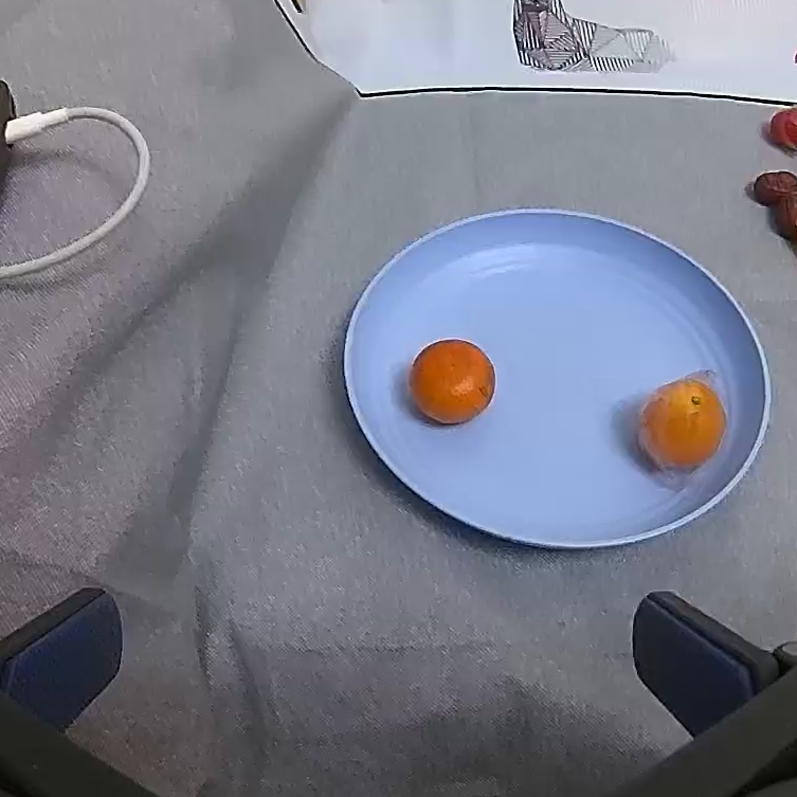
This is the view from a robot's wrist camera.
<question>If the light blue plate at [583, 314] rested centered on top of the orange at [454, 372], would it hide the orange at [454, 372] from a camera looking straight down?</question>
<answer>yes</answer>
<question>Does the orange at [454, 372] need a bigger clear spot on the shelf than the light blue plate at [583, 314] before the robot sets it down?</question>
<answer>no</answer>
